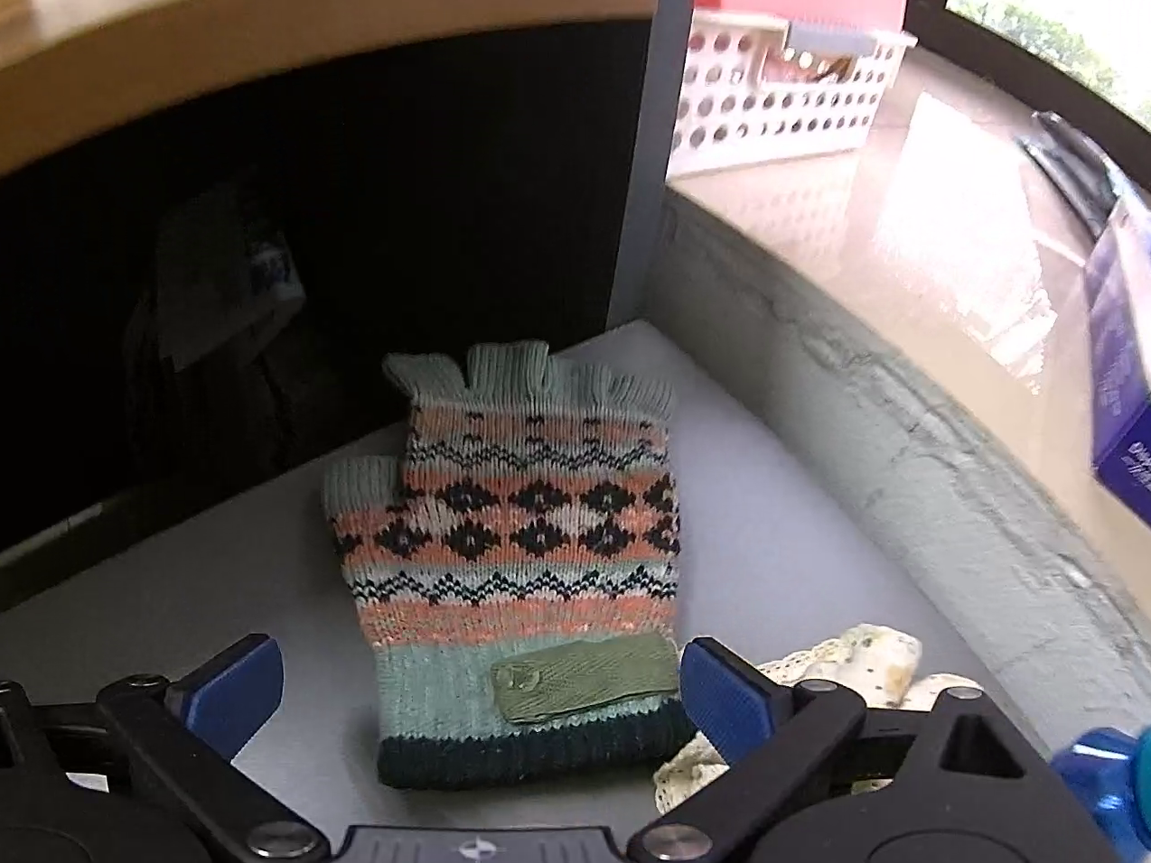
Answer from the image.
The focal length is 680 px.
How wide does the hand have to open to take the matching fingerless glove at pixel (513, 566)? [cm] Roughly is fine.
About 10 cm
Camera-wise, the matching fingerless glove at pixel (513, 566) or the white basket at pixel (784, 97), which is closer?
The matching fingerless glove
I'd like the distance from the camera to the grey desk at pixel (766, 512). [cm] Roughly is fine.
About 22 cm
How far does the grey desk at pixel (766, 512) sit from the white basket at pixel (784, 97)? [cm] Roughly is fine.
About 19 cm
